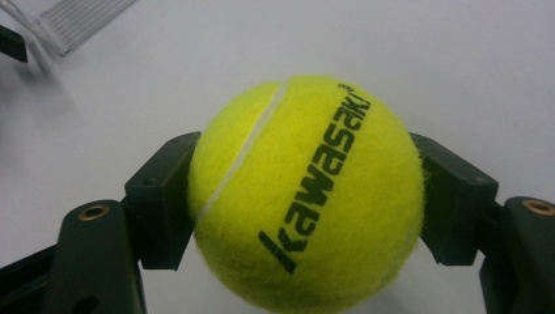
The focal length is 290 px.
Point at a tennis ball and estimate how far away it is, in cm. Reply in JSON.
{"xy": [305, 198], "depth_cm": 6.4}
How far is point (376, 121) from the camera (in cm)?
7.2
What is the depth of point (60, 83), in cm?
27.9
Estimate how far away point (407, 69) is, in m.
0.197
